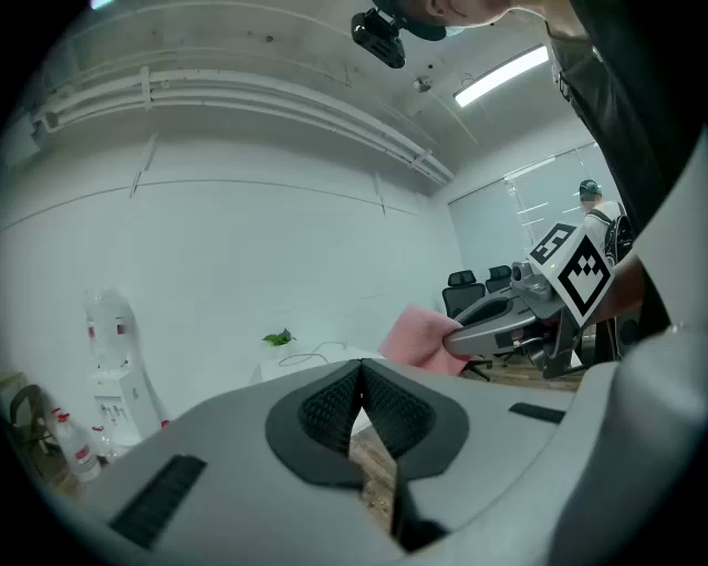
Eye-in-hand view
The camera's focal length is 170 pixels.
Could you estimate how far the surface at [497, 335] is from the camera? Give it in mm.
131 millimeters.
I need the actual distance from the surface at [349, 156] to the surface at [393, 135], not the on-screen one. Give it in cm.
61.6 centimeters.
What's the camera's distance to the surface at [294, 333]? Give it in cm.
118.9 centimeters.
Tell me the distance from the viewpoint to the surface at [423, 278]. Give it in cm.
223.3 centimeters.
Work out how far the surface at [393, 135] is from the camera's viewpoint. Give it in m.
1.483 meters.
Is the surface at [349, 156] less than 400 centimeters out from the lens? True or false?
True.
